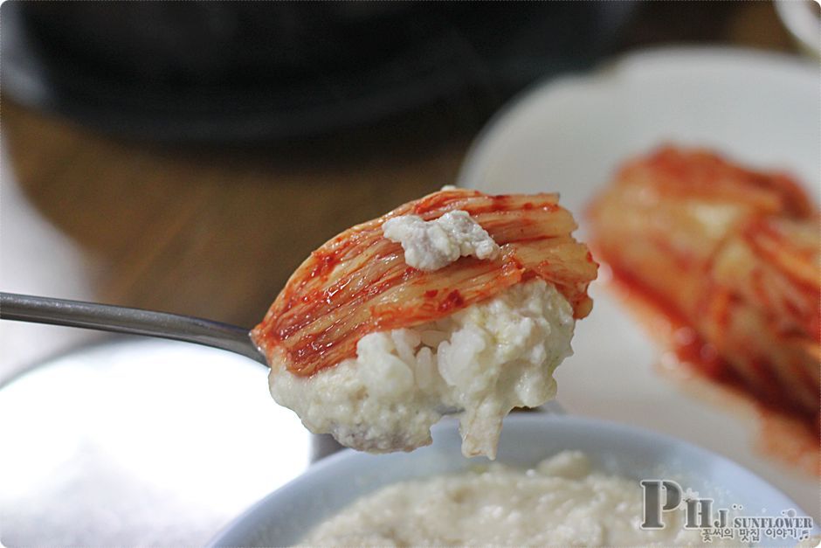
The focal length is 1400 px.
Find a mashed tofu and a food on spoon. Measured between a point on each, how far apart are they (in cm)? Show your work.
Mashed tofu: at (439, 376), depth ≈ 25.9 cm
Food on spoon: at (430, 320), depth ≈ 25.6 cm
Offset across the image ≈ 1.1 cm
Depth offset = 25.9 − 25.6 = 0.3 cm
Straight-line distance = √(offset across the image² + depth offset²) = √(1.1² + 0.3²) = 1.1 cm
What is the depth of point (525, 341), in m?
0.253
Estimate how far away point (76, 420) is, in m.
0.339
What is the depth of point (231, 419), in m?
0.328
